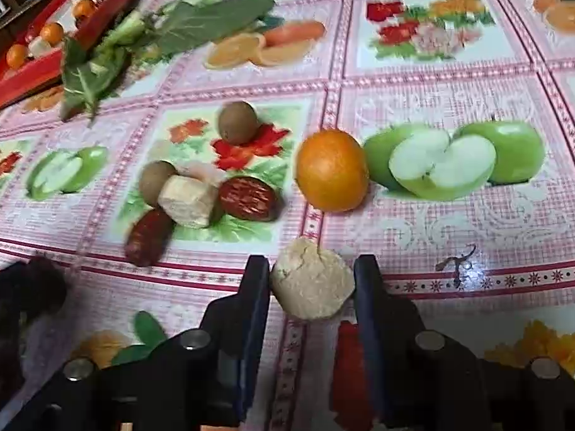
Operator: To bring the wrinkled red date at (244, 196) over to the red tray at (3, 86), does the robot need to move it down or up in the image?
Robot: up
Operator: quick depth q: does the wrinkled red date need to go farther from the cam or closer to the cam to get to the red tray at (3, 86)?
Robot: farther
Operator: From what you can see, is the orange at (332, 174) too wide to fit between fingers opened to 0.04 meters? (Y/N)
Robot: N.
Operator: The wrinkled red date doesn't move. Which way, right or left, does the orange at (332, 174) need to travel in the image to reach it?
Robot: left
